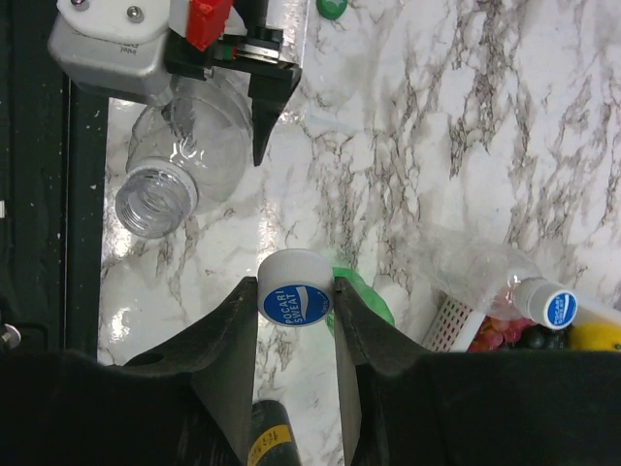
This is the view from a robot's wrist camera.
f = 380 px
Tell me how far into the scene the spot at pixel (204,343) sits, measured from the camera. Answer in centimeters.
about 8.5 cm

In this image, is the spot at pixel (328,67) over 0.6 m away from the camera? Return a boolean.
false

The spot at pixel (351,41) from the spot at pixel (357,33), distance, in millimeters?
about 10 mm

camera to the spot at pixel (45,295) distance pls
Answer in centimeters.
about 38.5 cm

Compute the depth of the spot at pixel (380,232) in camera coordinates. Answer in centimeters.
about 45.1 cm

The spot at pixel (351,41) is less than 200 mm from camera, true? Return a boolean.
false

